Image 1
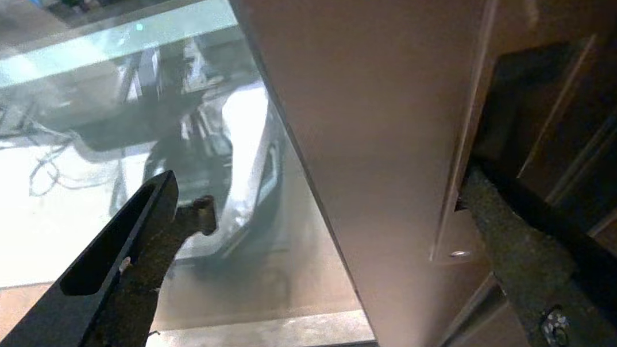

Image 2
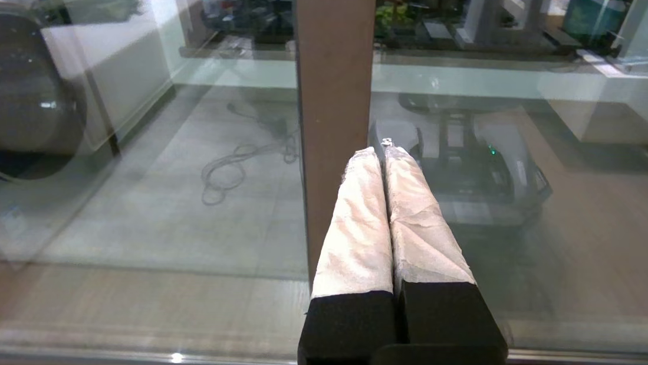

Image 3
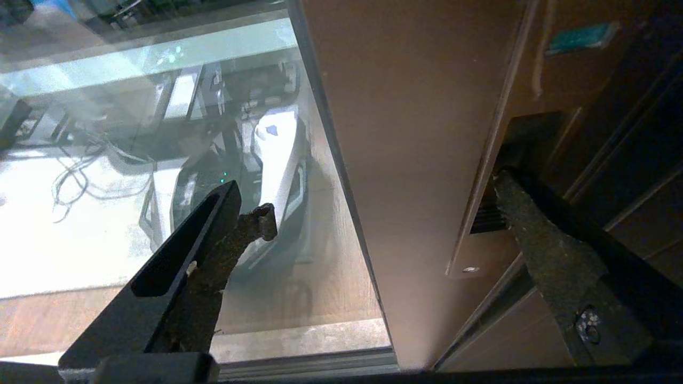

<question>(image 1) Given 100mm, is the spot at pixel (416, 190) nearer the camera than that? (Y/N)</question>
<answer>N</answer>
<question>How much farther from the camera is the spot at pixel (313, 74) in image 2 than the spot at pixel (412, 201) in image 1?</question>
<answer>39mm</answer>
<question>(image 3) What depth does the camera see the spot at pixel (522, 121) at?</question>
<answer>~133mm</answer>
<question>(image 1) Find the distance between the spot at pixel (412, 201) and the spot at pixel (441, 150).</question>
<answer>~44mm</answer>
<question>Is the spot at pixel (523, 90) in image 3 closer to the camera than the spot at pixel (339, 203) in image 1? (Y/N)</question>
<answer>Y</answer>
